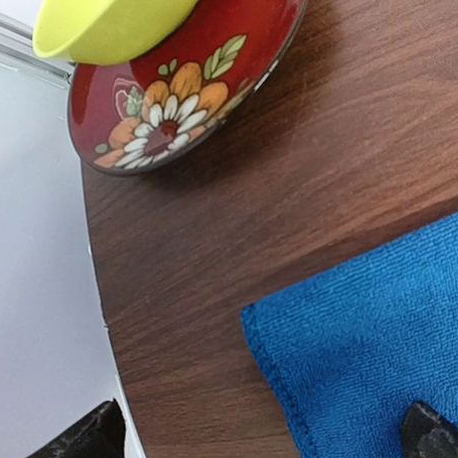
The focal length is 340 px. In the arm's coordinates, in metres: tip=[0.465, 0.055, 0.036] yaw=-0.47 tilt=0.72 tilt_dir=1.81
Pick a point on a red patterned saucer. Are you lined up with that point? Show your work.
Red patterned saucer: pixel (141, 111)
Spot straight below the gripper: (293, 406)
Error right in the picture ≈ -0.078 m
Error up in the picture ≈ 0.130 m
Picture right, in the arm's axes = (cos(yaw), sin(yaw)) = (cos(-0.47), sin(-0.47)) = (0.892, -0.453)
Picture up, in the arm's axes = (-sin(yaw), cos(yaw)) = (0.453, 0.892)
Move = error right * picture right + error up * picture up = -0.078 * (0.892, -0.453) + 0.130 * (0.453, 0.892) = (-0.011, 0.151) m
Target = tip + move = (0.465, 0.055) + (-0.011, 0.151) = (0.454, 0.206) m
Distance to move = sqrt((-0.011)^2 + 0.151^2) = 0.151 m
Lined up (within 0.02 m)? 0.151 >= 0.02, so no
